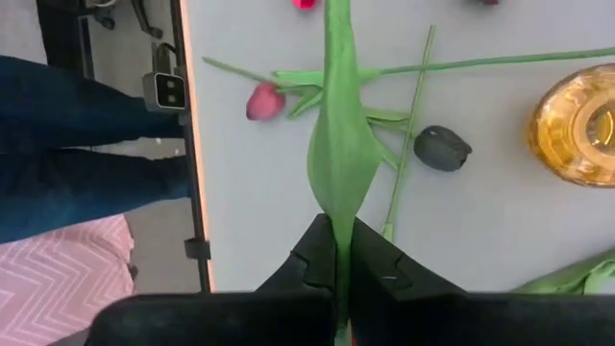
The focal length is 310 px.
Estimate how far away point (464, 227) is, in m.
0.284
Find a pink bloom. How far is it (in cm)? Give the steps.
Location: (267, 101)
Edges: (248, 101), (284, 101)
Size in pixels = 284 − 248 = 36 px
Actual size ≈ 4.0 cm
Depth = focal length × actual size / size in pixels = 310 × 4.0 / 36 = 34.4 cm
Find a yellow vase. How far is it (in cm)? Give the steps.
Location: (571, 130)
Edges: (570, 75), (570, 181)
Size in pixels = 181 − 75 = 106 px
Actual size ≈ 6.2 cm
Depth = focal length × actual size / size in pixels = 310 × 6.2 / 106 = 18.1 cm
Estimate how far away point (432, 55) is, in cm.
28.0
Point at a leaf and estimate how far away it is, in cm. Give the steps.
Location: (344, 159)
Edges: (307, 159), (377, 167)
Size in pixels = √((377 − 307)² + (167 − 159)²) = 70 px
Actual size ≈ 2.1 cm
Depth = focal length × actual size / size in pixels = 310 × 2.1 / 70 = 9.3 cm
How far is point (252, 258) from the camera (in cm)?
40.3
